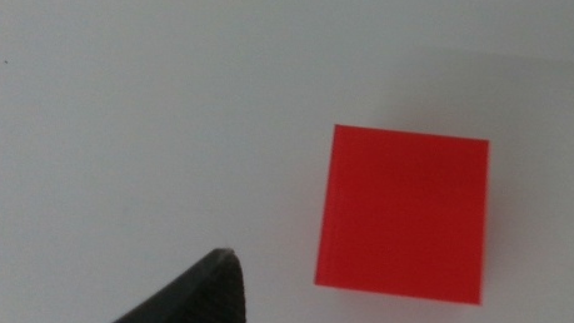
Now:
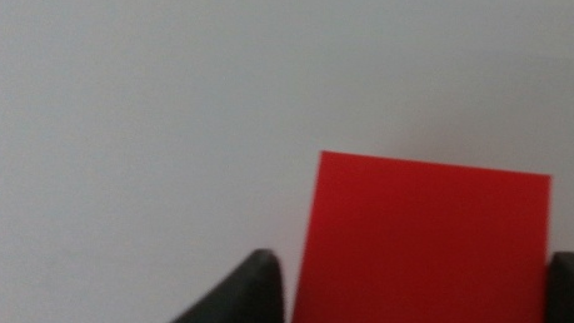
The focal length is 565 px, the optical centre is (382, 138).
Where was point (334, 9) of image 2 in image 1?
[335, 17]
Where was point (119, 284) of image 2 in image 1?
[179, 221]
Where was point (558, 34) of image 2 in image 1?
[502, 37]
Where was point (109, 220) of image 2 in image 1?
[170, 175]
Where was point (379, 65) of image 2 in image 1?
[369, 60]
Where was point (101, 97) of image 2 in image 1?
[160, 83]
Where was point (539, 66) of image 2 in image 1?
[488, 61]
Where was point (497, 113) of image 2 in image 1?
[456, 95]
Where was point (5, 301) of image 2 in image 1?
[94, 234]
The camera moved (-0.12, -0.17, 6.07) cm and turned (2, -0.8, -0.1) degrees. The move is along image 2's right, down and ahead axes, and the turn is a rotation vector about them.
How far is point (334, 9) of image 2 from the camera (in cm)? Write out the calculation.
Match in image 1: (335, 17)
Lens distortion: small
Without the rotation = (335, 17) rotated by (-2, 0.8, 0.1) degrees = (343, 38)
Disparity in y = 38 − 9 = 29 px
Pixels from centre = 38 − 138 = -100 px
Depth = (focal length × move down − pixels from centre × move ahead) ÷ disparity = (565 × (-0.17) − (-100) × 6.07) ÷ 29 = (-96.05 − (-607)) ÷ 29 = 510.95 ÷ 29 = 17.6 cm
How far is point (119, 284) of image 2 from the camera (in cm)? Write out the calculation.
Match in image 1: (179, 221)
Lens distortion: small
Without the rotation = (179, 221) rotated by (-2, 0.8, 0.1) degrees = (187, 240)
Disparity in x = 187 − 119 = 68 px
Pixels from centre = 187 − 382 = -195 px
Depth = (focal length × move right − pixels from centre × move ahead) ÷ disparity = (565 × (-0.12) − (-195) × 6.07) ÷ 68 = (-67.8 − (-1183.65)) ÷ 68 = 1115.85 ÷ 68 = 16.4 cm
